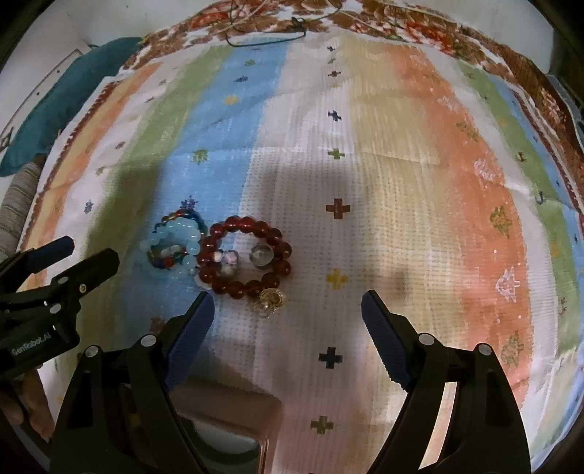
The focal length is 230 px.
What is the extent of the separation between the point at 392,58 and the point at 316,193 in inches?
14.04

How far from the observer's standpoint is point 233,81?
0.277 metres

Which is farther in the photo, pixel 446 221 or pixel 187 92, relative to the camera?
pixel 187 92

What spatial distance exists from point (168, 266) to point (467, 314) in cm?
25.8

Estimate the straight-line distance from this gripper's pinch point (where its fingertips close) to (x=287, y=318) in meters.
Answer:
0.030

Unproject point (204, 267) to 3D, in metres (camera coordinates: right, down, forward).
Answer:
(-0.067, 0.023, 0.164)

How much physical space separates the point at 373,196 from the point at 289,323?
0.402 ft

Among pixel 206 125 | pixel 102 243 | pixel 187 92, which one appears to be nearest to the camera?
pixel 102 243

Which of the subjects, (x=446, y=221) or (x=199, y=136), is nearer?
(x=446, y=221)

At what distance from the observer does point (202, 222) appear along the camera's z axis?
0.188 meters

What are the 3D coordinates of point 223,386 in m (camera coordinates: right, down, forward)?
(-0.051, 0.111, 0.136)

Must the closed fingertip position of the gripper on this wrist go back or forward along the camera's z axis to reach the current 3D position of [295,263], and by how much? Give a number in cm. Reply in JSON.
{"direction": "forward", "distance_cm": 3.7}

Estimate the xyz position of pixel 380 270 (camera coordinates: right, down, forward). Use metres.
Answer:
(0.066, 0.024, 0.157)

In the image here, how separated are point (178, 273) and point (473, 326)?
0.257 metres

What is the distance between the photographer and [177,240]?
0.185 metres

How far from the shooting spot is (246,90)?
261 mm

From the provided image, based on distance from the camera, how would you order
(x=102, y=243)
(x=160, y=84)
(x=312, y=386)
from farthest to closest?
(x=160, y=84) → (x=102, y=243) → (x=312, y=386)

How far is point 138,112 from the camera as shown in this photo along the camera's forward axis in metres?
0.287

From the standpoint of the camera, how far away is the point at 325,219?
0.176m

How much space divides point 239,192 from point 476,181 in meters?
0.251

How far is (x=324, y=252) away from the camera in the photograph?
16.7 cm

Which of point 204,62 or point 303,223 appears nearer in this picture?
point 303,223

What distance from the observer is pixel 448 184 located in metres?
0.179

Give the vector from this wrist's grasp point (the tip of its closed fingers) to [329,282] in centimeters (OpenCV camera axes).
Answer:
(2.6, -0.5, 2.9)

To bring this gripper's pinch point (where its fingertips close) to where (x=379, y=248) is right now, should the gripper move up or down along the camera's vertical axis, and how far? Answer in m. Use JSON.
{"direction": "up", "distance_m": 0.028}

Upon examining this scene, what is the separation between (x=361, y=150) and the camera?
19.9 centimetres

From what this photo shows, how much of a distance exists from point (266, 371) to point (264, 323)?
0.037 meters
